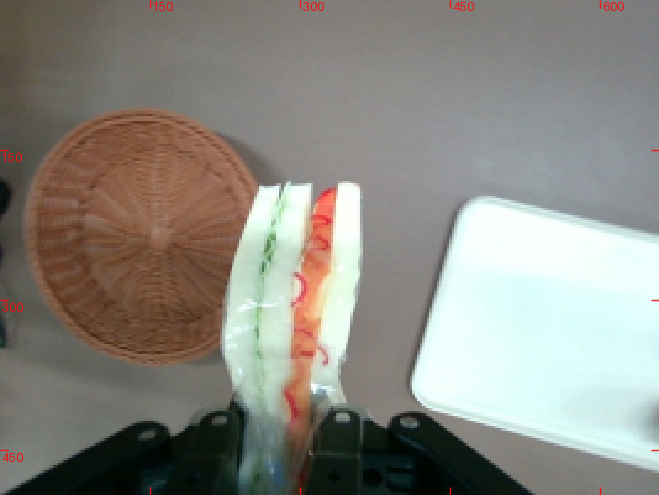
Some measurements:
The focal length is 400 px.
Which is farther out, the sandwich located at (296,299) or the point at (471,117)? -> I'd go with the point at (471,117).
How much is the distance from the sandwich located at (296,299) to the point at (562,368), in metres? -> Straight line: 0.452 meters.
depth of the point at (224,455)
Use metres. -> Maybe 0.098 meters.
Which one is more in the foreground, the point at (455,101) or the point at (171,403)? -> The nearer one is the point at (455,101).
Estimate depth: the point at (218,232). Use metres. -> Around 0.488 meters.
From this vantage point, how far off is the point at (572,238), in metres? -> 0.455 meters from the camera.
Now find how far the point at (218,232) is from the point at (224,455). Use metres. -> About 0.413 meters, straight-line.
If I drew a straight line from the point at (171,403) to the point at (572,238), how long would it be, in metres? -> 0.547 meters
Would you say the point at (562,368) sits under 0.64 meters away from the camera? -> Yes
